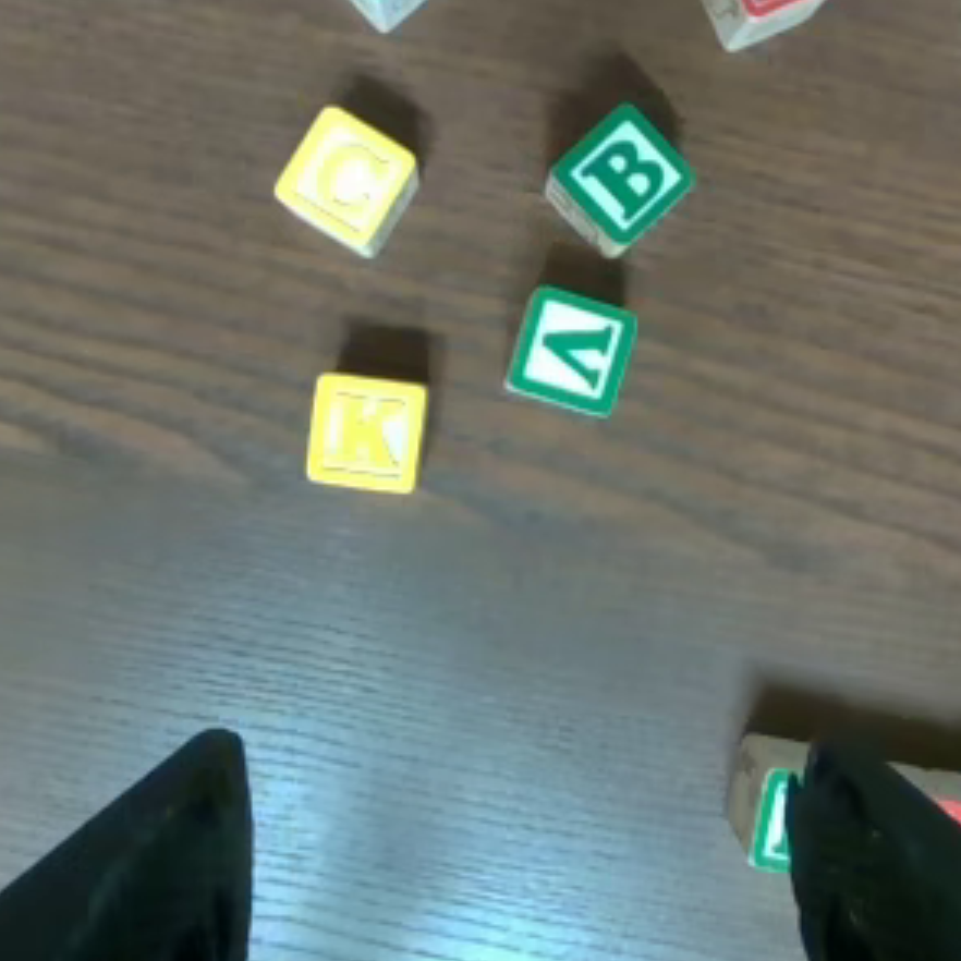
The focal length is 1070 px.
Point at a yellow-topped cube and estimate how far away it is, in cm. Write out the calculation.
Position in the image: (351, 181)
Endpoints: (300, 151), (400, 211)
Apparent size = √((400 - 300)² + (211 - 151)²) = 117 px
Physical size ≈ 3.2 cm
Depth = focal length · physical size / apparent size = 1070 · 3.2 / 117 = 29.3 cm
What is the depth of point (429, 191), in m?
0.324
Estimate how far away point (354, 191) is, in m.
0.294
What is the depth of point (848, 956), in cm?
8.2
